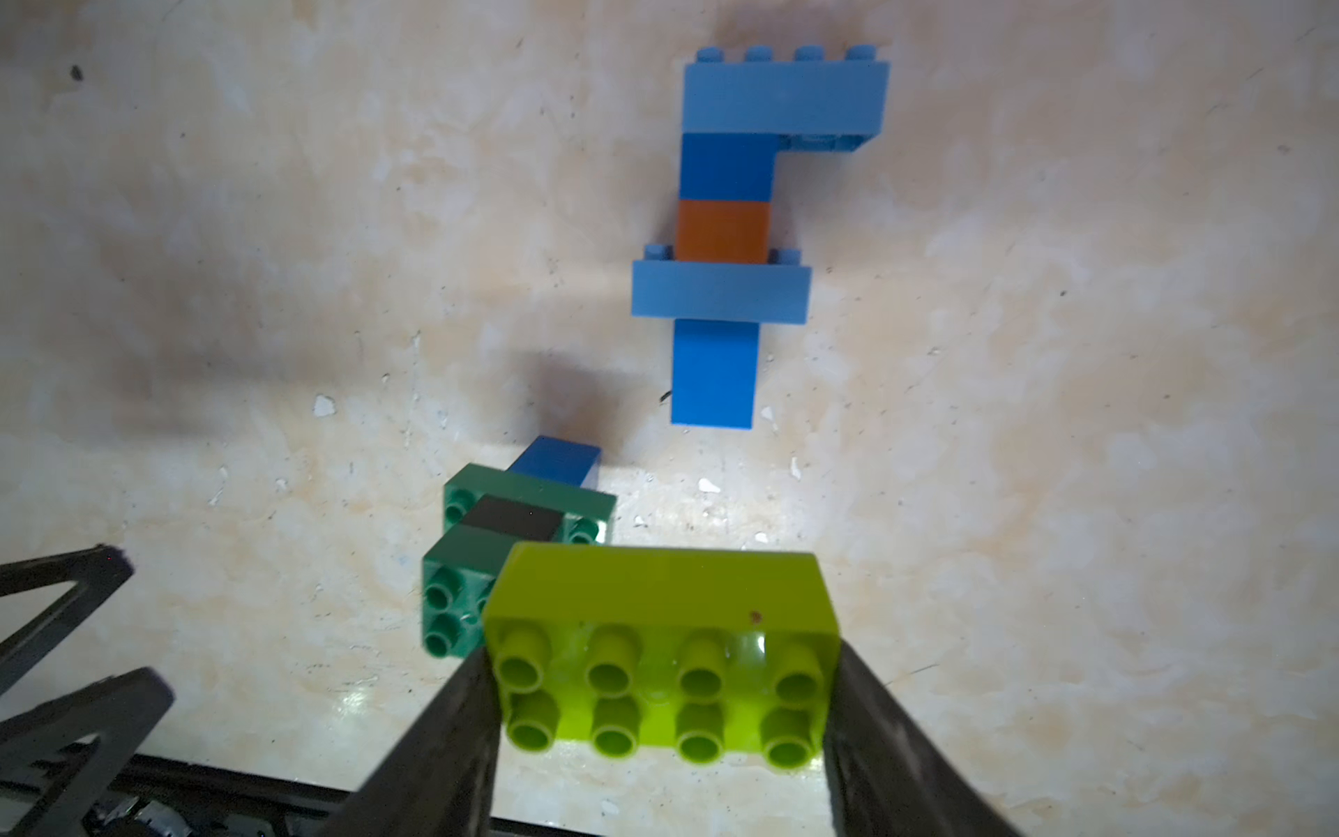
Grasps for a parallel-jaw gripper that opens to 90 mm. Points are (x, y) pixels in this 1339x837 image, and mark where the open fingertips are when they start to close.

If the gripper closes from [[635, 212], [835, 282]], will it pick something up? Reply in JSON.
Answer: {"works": true}

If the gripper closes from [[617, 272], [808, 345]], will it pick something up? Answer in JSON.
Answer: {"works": true}

